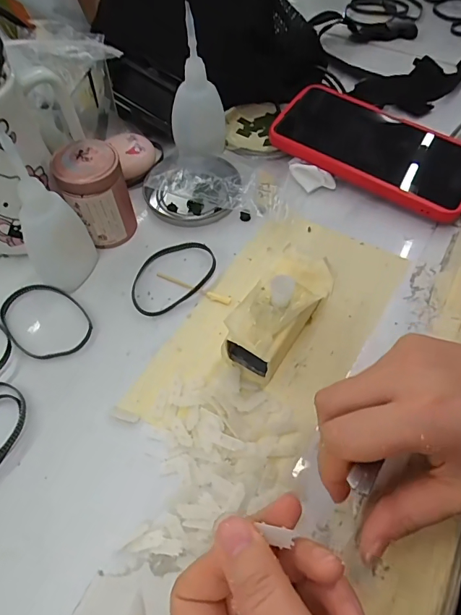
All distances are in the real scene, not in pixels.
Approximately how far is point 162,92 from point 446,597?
42.1 cm

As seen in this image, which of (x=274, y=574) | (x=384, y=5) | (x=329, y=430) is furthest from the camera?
(x=384, y=5)

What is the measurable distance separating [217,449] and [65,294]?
0.516ft

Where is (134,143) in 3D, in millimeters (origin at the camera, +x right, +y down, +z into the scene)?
(-81, -138, 360)

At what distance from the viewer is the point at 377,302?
11.71 inches

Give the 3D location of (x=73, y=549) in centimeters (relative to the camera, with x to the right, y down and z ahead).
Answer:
(-8.1, 12.4, 21.9)

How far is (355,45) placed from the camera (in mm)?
496

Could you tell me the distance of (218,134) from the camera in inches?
14.59

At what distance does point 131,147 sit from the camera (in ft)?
1.174

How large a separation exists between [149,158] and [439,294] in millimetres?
253

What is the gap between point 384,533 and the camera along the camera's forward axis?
0.195 meters

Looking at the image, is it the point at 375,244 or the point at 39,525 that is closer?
the point at 39,525

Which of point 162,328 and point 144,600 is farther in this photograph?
point 162,328

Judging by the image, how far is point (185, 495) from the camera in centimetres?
22.8

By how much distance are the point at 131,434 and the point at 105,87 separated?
11.66 inches

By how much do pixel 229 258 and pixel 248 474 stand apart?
0.156 metres

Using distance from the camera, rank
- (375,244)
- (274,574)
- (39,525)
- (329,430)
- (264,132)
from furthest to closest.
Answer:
(264,132) → (375,244) → (39,525) → (329,430) → (274,574)

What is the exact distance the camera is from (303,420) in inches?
9.89

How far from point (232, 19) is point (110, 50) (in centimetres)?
10.4

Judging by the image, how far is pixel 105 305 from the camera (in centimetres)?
29.7

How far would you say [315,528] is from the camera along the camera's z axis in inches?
8.70

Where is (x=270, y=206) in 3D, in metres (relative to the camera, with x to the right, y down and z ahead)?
(0.032, -0.080, 0.337)

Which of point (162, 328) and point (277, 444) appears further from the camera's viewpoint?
point (162, 328)
